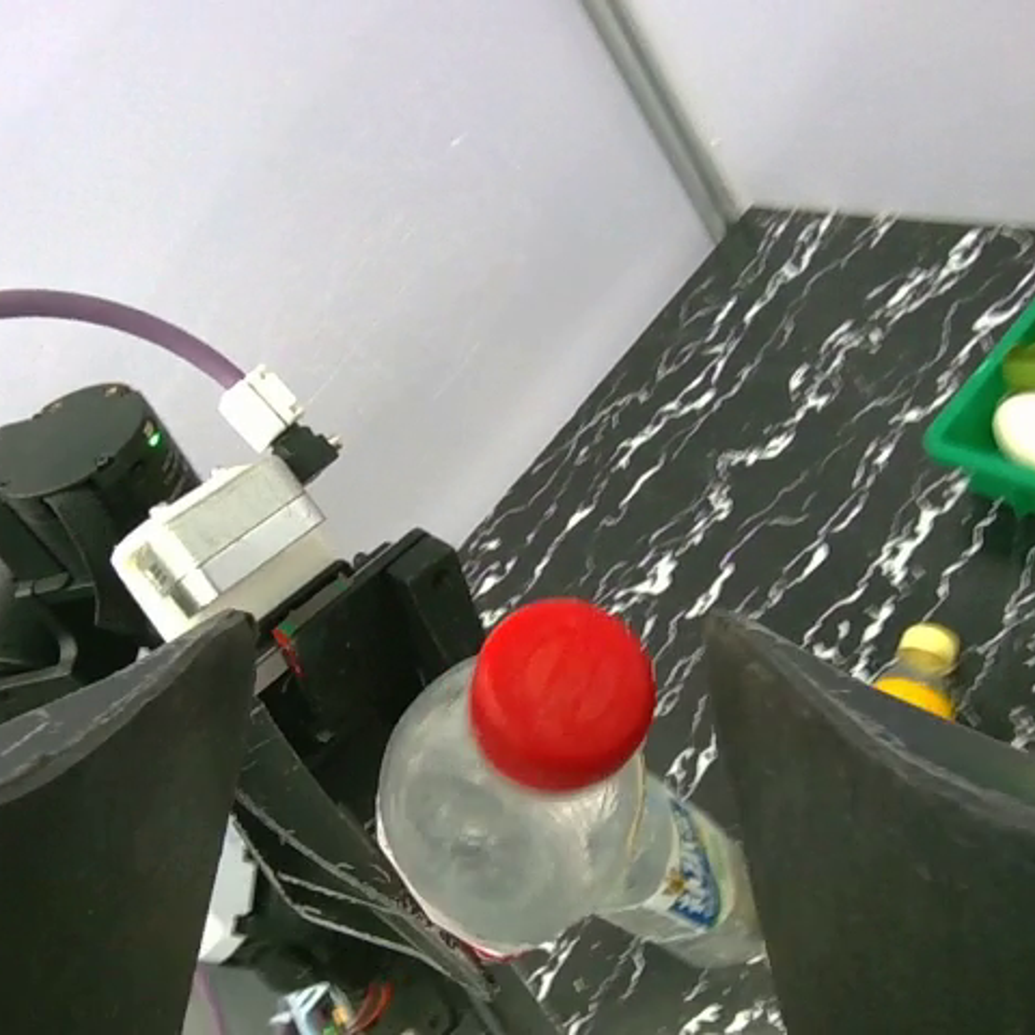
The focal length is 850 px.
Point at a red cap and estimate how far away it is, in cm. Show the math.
Location: (563, 695)
Edge pixels: (562, 600), (562, 790)
Apparent size = 790 - 600 = 190 px
True size ≈ 3.1 cm
Depth = focal length * true size / apparent size = 850 * 3.1 / 190 = 13.9 cm
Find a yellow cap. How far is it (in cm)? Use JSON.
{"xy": [932, 641], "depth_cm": 51.2}
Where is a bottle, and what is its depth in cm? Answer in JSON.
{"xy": [525, 820], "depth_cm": 17.8}
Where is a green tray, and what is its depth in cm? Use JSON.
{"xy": [962, 443], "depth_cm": 55.9}
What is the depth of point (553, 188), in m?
0.847
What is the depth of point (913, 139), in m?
0.696
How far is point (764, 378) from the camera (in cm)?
76.7
